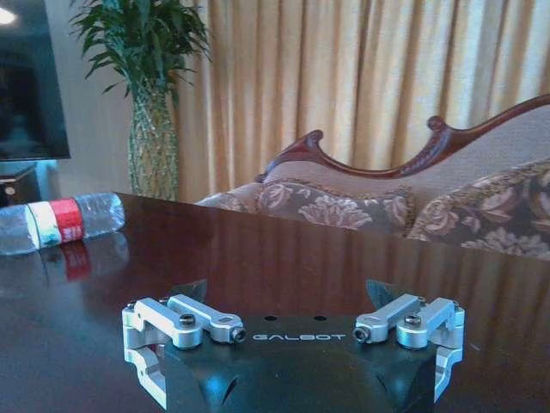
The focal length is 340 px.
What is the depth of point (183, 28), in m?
1.861
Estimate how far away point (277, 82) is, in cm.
232.5
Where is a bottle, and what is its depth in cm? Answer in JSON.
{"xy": [31, 227], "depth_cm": 44.5}
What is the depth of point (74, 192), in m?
2.391
